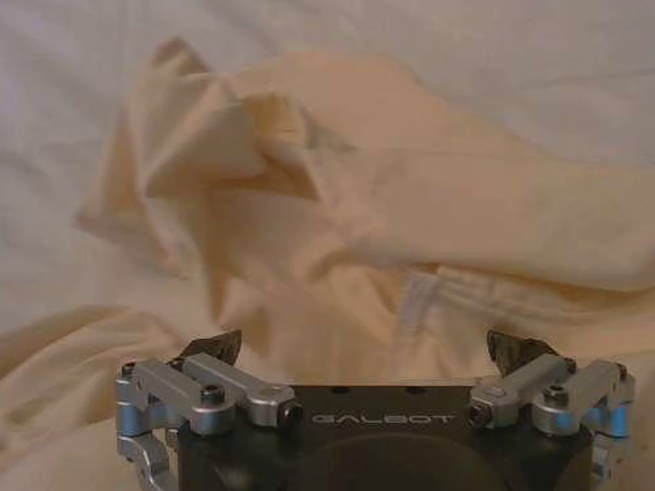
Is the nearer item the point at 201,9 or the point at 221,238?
the point at 221,238

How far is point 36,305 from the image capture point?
26.5 centimetres

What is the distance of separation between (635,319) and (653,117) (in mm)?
174

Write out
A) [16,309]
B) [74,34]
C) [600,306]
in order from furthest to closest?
[74,34]
[16,309]
[600,306]

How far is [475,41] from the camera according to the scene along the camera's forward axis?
363 millimetres

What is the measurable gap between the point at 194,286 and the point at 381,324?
0.090 meters

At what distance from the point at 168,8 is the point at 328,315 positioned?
0.295 m

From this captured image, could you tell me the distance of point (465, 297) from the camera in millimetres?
211

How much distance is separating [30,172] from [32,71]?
0.095 meters

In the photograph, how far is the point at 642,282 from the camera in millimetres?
196

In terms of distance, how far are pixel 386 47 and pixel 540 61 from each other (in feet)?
0.356

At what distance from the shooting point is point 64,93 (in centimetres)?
35.8

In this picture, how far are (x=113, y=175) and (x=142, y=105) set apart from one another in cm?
4.2

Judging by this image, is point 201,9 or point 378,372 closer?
point 378,372

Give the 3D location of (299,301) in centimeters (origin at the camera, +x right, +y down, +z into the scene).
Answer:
(-1.3, 2.7, 24.8)

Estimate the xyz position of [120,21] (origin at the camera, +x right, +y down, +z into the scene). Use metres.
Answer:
(-0.160, -0.173, 0.391)

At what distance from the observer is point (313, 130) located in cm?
28.0

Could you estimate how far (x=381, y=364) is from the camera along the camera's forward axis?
0.233 meters

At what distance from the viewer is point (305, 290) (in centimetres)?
25.3

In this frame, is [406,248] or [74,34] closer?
[406,248]

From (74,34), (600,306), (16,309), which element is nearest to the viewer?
(600,306)

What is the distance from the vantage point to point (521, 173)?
0.225 meters

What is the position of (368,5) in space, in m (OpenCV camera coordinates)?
(0.032, -0.190, 0.396)
